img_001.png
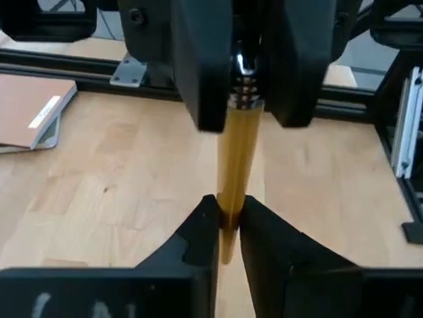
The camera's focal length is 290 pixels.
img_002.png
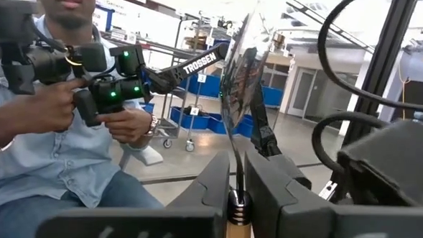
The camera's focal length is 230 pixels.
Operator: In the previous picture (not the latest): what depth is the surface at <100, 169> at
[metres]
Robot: About 0.369 m.
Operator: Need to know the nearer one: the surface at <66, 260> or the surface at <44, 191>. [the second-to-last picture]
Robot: Looks like the surface at <66, 260>.
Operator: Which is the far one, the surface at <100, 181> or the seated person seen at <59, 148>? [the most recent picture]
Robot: The surface at <100, 181>, it's more distant.
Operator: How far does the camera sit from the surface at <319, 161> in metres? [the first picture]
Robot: Looks like 0.399 m.
